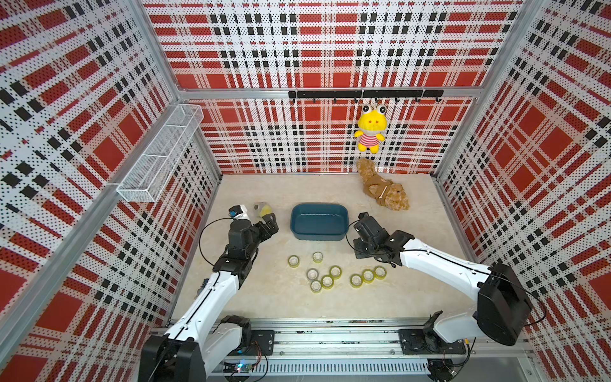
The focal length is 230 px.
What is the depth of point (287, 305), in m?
0.835
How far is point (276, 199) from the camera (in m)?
1.146
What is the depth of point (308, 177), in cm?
127.2
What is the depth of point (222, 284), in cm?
54.1
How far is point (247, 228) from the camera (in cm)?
62.8
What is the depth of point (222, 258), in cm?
62.4
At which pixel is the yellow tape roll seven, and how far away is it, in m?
(356, 281), 0.877 m
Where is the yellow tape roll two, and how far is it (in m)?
(317, 257), 0.939 m
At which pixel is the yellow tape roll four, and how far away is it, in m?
(335, 272), 0.904 m
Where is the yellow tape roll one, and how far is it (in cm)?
(293, 261), 92.4 cm
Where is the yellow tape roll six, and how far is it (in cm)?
(327, 281), 87.9 cm
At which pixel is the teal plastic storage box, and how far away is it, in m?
(313, 222), 1.058 m
